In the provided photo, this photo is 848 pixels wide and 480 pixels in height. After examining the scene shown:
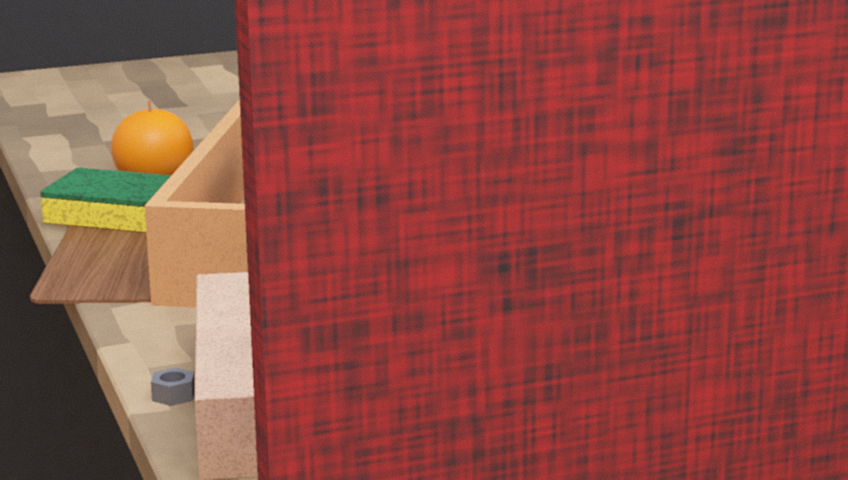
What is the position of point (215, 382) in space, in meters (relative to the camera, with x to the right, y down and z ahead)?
(-0.120, 0.082, 1.054)

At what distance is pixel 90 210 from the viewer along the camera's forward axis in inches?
57.02

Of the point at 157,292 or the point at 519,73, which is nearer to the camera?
the point at 519,73

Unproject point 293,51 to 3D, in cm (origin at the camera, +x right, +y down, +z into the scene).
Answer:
(-4.8, -6.9, 67.4)

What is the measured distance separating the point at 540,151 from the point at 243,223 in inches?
22.79

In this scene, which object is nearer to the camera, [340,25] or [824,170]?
[340,25]

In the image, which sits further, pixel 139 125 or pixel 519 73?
pixel 139 125

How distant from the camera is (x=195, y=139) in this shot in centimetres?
169.1

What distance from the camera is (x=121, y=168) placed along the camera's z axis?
153.1 cm

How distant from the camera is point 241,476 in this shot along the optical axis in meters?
1.05

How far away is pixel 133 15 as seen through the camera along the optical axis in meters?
1.96

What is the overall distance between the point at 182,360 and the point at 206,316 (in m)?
0.08

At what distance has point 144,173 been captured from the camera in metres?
1.50

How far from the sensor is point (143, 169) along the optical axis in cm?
152.1

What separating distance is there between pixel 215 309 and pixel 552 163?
0.48 meters

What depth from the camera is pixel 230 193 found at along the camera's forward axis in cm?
147.2

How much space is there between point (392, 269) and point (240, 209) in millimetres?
567
